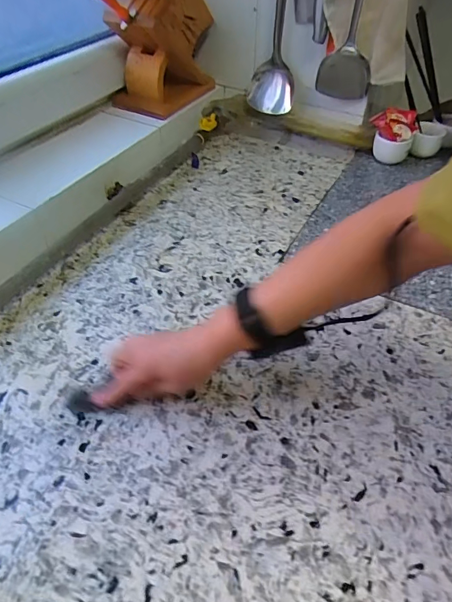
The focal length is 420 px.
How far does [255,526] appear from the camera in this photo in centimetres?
36.4

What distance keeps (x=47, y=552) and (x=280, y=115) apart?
2.626ft

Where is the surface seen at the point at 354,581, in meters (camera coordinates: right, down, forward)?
(0.104, 0.227, 0.336)

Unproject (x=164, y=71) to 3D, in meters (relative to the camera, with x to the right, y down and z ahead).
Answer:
(-0.113, -0.424, 0.769)

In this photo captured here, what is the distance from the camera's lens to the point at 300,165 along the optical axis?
796 millimetres

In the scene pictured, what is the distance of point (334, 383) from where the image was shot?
0.46 meters

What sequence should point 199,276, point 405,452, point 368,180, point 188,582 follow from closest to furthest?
point 188,582 → point 405,452 → point 199,276 → point 368,180

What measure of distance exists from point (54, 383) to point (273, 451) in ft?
0.82

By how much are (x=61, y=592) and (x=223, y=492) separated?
0.484 ft

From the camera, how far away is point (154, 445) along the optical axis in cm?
41.5

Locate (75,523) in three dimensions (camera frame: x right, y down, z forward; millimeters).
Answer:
(-131, 194, 367)

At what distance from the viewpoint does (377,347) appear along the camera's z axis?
49.8 centimetres

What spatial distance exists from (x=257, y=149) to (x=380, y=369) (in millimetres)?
546

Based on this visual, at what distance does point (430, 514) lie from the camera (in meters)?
0.37

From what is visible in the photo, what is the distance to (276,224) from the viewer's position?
670 mm

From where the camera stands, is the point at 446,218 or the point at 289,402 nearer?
the point at 446,218

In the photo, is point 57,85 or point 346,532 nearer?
point 346,532

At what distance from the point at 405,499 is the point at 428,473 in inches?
1.46

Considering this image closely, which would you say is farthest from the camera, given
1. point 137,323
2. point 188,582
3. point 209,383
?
point 137,323

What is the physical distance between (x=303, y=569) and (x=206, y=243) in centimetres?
43.6

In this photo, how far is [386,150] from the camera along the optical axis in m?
0.78

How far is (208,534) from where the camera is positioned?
36.0 centimetres
